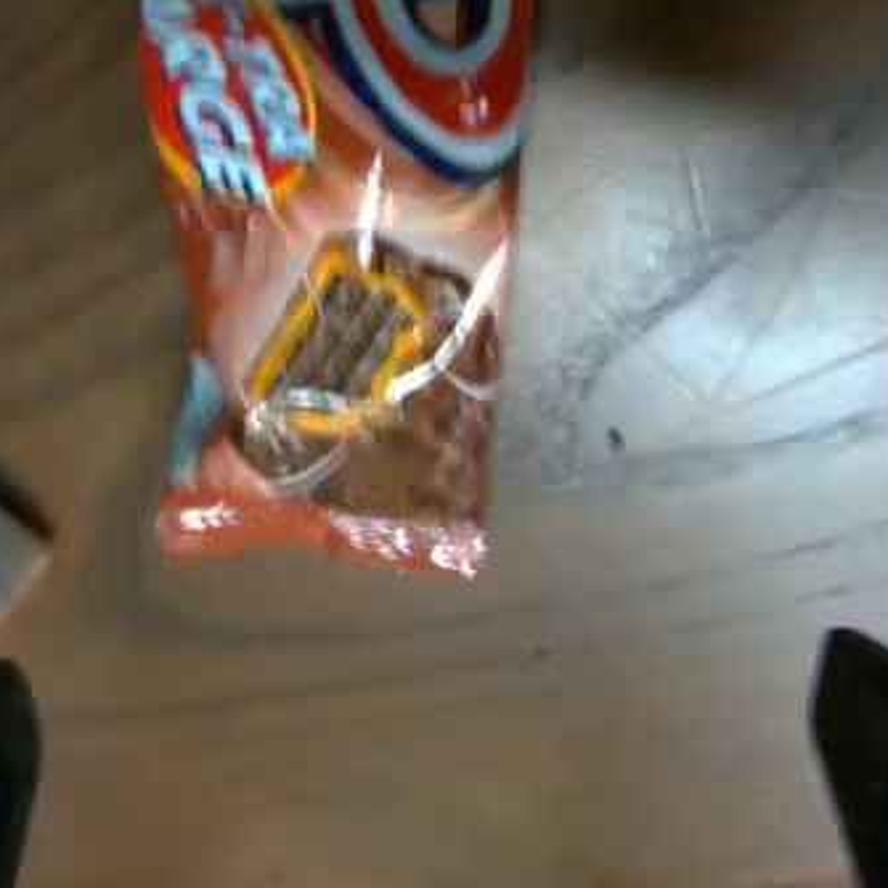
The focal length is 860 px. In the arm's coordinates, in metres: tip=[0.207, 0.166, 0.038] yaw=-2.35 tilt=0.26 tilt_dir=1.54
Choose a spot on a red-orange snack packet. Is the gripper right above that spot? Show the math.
Red-orange snack packet: at (335, 43)
Where the gripper would land: (467, 456)
Error right in the image ≈ -0.015 m
Error up in the image ≈ 0.062 m
Image right, in the arm's axes = (cos(yaw), sin(yaw)) = (cos(-2.35), sin(-2.35)) = (-0.703, -0.711)
Image up, in the arm's axes = (-sin(yaw), cos(yaw)) = (0.711, -0.703)
Move = error right * image right + error up * image up = -0.015 * (-0.703, -0.711) + 0.062 * (0.711, -0.703) = (0.055, -0.033) m
New position = tip + move = (0.207, 0.166) + (0.055, -0.033) = (0.262, 0.133) m
Distance to move = sqrt(0.055^2 + (-0.033)^2) = 0.064 m
Lined up (within 0.02 m)? 0.064 >= 0.02, so no
